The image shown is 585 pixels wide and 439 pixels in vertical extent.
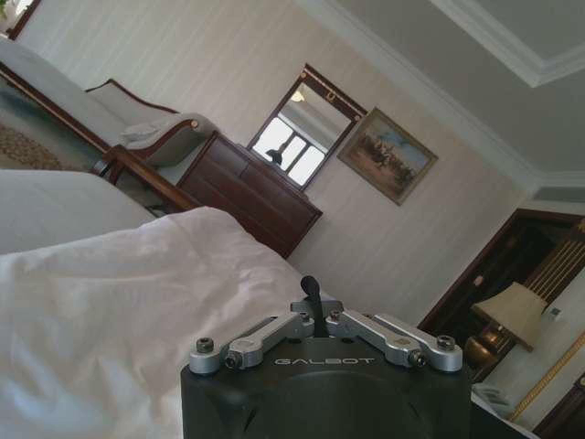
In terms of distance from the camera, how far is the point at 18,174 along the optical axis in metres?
1.08

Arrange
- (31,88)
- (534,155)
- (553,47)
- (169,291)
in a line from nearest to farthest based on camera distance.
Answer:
1. (169,291)
2. (553,47)
3. (31,88)
4. (534,155)

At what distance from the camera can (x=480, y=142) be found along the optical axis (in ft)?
11.56

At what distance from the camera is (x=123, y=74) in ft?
11.11

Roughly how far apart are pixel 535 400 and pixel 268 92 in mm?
3128

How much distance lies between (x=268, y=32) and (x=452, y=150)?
2.10 m

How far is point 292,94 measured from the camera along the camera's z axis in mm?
3416

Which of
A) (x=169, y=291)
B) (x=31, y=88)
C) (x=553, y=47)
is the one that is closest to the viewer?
(x=169, y=291)

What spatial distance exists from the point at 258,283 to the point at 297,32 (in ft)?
9.96

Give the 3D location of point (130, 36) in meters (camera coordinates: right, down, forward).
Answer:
(-1.535, -1.762, 3.344)

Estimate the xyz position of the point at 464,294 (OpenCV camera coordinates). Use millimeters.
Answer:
(1683, 686, 3558)

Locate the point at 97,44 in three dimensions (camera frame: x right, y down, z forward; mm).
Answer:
(-1844, -1686, 3345)

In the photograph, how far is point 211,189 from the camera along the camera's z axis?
307.2cm

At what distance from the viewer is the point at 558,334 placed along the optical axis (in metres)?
2.28

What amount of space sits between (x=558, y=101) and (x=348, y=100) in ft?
5.35

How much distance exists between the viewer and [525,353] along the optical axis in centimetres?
240.0

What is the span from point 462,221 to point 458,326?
1032 millimetres

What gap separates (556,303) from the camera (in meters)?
2.46

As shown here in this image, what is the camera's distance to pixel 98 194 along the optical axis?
1.34 metres

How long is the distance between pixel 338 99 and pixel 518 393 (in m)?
2.71

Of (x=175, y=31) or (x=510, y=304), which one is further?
(x=175, y=31)

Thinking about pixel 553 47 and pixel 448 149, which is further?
pixel 448 149

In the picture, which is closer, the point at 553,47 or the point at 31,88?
the point at 553,47
